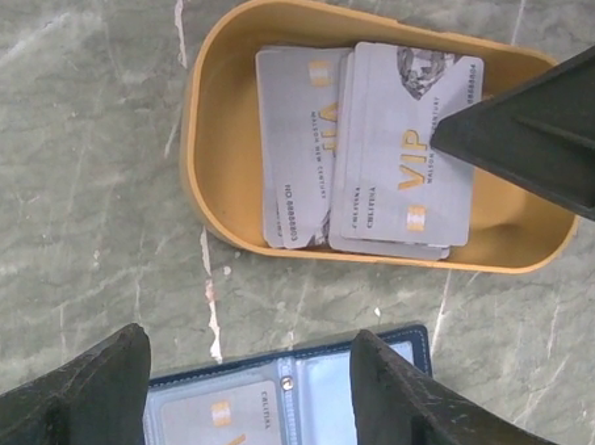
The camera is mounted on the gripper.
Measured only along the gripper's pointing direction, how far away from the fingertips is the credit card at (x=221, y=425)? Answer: about 2.8 cm
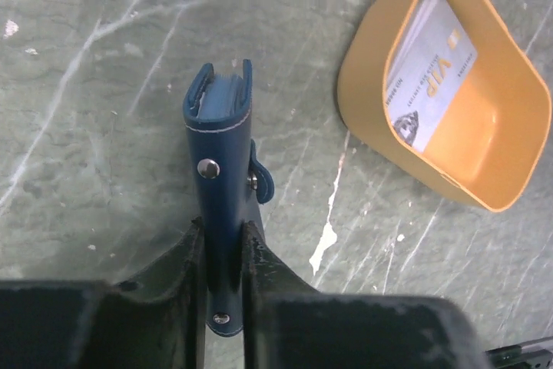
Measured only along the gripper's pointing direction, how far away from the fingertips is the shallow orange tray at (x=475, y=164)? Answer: about 11.9 cm
